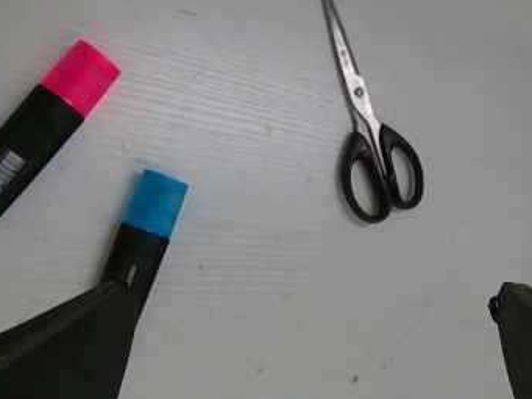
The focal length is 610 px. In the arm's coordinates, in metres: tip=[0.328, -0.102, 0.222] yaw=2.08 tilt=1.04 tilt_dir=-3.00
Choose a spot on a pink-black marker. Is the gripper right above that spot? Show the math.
Pink-black marker: pixel (58, 103)
Where the gripper would land: (124, 273)
Error right in the image ≈ -0.036 m
Error up in the image ≈ 0.084 m
Image right, in the arm's axes = (cos(yaw), sin(yaw)) = (cos(2.08), sin(2.08)) = (-0.487, 0.873)
Image up, in the arm's axes = (-sin(yaw), cos(yaw)) = (-0.873, -0.487)
Move = error right × image right + error up × image up = -0.036 × (-0.487, 0.873) + 0.084 × (-0.873, -0.487) = (-0.056, -0.072) m
New position = tip + move = (0.328, -0.102) + (-0.056, -0.072) = (0.272, -0.174) m
Length of the move = √((-0.056)² + (-0.072)²) = 0.091 m
Lined up (within 0.02 m)? 0.091 ≥ 0.02, so no
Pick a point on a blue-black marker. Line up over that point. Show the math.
Blue-black marker: pixel (141, 242)
Where the gripper would land: (124, 273)
Error right in the image ≈ 0.006 m
Error up in the image ≈ 0.016 m
Image right, in the arm's axes = (cos(yaw), sin(yaw)) = (cos(2.08), sin(2.08)) = (-0.487, 0.873)
Image up, in the arm's axes = (-sin(yaw), cos(yaw)) = (-0.873, -0.487)
Move = error right × image right + error up × image up = 0.006 × (-0.487, 0.873) + 0.016 × (-0.873, -0.487) = (-0.017, -0.003) m
New position = tip + move = (0.328, -0.102) + (-0.017, -0.003) = (0.311, -0.105) m
Length of the move = √((-0.017)² + (-0.003)²) = 0.017 m
Lined up before the move (within 0.02 m)? 0.017 < 0.02, so yes
